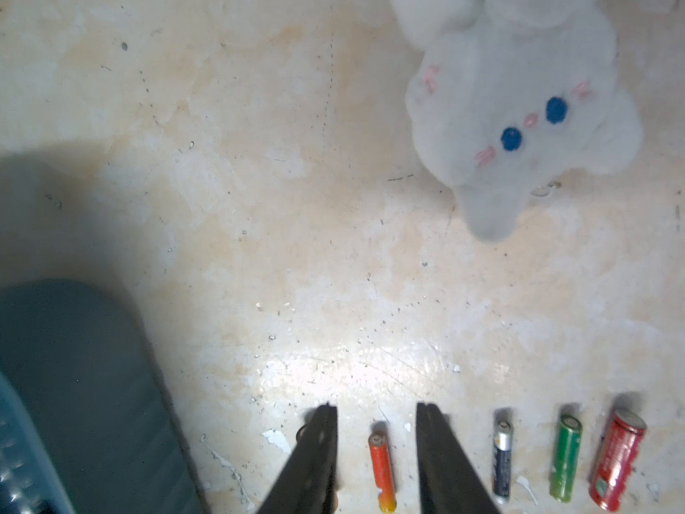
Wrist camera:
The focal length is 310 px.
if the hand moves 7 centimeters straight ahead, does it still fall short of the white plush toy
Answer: No.
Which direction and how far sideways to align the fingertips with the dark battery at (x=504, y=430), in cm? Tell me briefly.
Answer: For the dark battery at (x=504, y=430): 6.8 centimeters right.
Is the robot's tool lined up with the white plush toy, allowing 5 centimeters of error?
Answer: No.
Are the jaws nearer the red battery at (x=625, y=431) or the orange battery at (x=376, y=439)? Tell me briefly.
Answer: The orange battery.
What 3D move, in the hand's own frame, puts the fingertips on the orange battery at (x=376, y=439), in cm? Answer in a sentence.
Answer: The TCP reaches the orange battery at (x=376, y=439) after a tool-frame translation of 0.3 centimeters right, 7.9 centimeters down and 4.9 centimeters forward.
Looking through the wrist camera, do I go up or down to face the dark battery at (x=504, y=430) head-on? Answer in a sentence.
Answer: Go down to aim at the dark battery at (x=504, y=430).
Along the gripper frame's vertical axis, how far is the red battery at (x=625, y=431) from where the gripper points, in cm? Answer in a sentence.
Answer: For the arm to point straight at the red battery at (x=625, y=431), its up/down shift in the tool frame is 5.4 centimeters down.
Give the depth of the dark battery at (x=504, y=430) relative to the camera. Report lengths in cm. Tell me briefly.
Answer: Depth: 16.2 centimeters.
